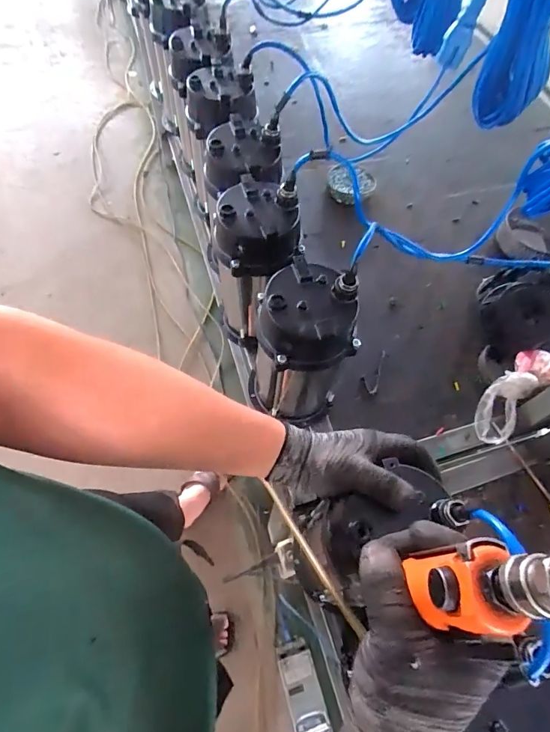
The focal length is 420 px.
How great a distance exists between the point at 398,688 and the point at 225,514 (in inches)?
43.88

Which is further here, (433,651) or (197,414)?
(197,414)

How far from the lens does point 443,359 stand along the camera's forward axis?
751 mm

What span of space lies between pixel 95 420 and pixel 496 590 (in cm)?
25.0

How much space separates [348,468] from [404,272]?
559 millimetres

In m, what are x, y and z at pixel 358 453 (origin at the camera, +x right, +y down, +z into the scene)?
(0.077, 0.081, 0.388)

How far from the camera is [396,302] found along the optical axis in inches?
31.56

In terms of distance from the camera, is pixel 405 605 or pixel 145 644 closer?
pixel 405 605

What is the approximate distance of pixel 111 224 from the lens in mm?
1831

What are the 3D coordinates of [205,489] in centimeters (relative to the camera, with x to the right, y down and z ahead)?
(-21.0, 37.5, 129.4)

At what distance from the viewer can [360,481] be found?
1.238ft

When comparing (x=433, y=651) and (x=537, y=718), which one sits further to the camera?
(x=537, y=718)

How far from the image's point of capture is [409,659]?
22.5 cm

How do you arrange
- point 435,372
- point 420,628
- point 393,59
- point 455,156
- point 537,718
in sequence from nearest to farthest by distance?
point 420,628
point 537,718
point 435,372
point 455,156
point 393,59

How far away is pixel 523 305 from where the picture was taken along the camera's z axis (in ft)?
2.42

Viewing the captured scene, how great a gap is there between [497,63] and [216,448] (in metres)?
0.61

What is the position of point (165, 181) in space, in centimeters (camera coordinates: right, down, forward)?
(-49.8, -84.0, 190.2)

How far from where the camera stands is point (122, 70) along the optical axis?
2206 millimetres

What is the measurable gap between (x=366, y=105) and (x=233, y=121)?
67.1cm

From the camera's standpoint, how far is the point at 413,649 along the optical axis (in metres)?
0.23

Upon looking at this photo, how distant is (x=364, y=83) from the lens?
1188 mm

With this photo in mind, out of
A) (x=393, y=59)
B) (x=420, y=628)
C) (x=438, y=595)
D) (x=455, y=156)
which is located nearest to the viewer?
(x=438, y=595)

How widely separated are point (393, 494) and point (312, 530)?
9.37 inches
